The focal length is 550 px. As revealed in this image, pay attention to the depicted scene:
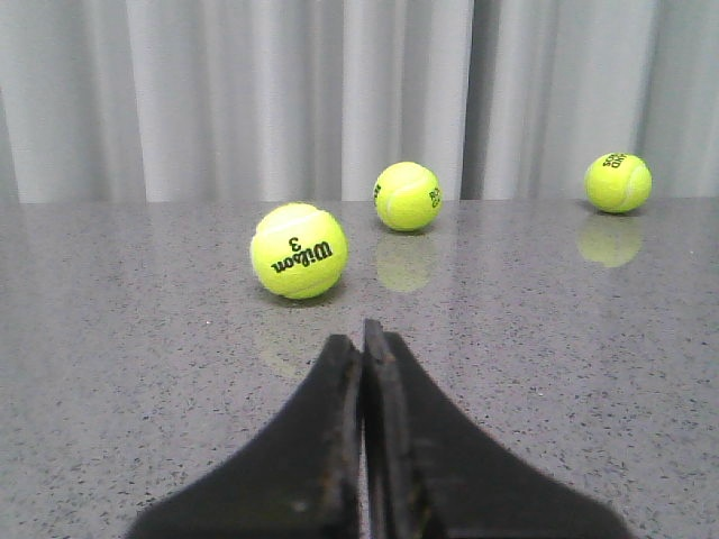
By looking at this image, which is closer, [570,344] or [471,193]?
[570,344]

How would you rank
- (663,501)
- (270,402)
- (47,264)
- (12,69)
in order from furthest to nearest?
(12,69) → (47,264) → (270,402) → (663,501)

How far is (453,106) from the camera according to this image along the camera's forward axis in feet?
2.117

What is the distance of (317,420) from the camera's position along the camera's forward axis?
8.2 centimetres

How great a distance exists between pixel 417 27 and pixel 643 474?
530 millimetres

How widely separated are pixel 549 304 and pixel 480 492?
348 millimetres

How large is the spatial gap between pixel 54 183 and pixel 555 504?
70.2 centimetres

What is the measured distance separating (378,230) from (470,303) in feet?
0.599

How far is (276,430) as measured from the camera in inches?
3.12

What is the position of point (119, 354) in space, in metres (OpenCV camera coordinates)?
(-0.141, 0.064, 0.325)

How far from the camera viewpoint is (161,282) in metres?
0.427

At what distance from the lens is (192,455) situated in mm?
243

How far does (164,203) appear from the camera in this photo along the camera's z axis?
0.650 metres

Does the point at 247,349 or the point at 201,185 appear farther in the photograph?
the point at 201,185

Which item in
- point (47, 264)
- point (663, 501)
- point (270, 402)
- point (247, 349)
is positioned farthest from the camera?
point (47, 264)

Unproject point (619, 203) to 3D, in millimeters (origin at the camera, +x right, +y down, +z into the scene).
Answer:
(277, -44, 594)

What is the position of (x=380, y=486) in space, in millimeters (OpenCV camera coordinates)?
(3, 41, 95)

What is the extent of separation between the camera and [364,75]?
62.2 cm

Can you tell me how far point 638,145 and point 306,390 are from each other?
694 millimetres

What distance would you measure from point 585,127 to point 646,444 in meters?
0.505

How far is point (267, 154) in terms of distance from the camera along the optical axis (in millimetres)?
641

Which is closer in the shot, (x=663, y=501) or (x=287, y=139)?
(x=663, y=501)

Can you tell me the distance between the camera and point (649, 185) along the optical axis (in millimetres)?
594
